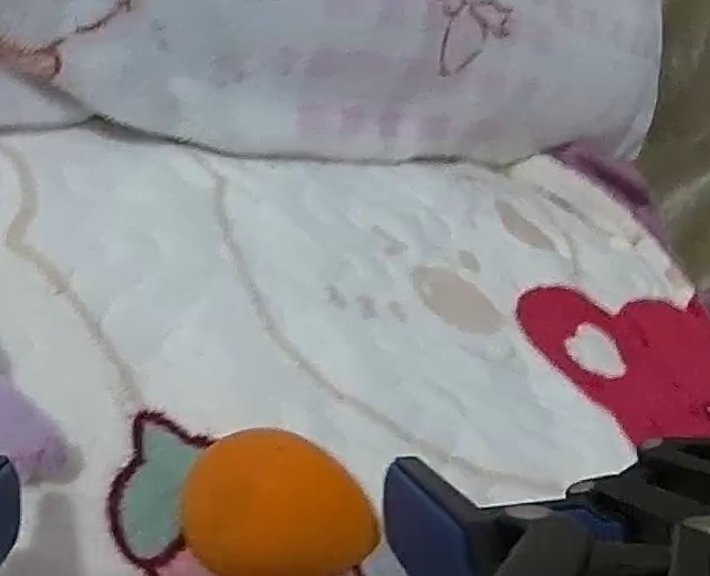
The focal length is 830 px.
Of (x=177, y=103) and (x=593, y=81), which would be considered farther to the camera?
(x=593, y=81)

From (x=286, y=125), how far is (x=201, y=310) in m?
0.108

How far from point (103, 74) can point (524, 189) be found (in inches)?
10.08

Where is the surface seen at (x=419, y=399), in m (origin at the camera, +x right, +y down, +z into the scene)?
(0.022, 0.037, 0.278)

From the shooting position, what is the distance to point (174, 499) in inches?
7.85

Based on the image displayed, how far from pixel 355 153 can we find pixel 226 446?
0.197 metres

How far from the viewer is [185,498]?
0.620ft

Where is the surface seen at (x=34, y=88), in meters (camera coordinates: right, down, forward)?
(-0.104, -0.067, 0.256)

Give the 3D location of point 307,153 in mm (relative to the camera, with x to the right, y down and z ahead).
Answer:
(-19, -56, 342)

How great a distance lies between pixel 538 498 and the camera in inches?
10.77

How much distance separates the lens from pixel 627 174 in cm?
48.2

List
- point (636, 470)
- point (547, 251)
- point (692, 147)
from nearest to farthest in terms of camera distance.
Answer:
point (636, 470) < point (547, 251) < point (692, 147)

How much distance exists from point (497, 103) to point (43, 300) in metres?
0.263

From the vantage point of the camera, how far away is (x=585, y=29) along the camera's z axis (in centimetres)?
42.3

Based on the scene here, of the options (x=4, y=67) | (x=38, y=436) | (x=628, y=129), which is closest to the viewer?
(x=38, y=436)

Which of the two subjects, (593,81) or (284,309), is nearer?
(284,309)

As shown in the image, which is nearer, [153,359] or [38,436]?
[38,436]

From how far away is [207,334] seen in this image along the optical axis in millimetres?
245

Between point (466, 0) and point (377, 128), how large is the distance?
0.072m

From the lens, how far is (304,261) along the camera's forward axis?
296 millimetres

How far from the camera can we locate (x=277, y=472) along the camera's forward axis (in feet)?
0.610

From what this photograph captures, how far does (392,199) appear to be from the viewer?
1.179 feet

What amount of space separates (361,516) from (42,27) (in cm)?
17.5
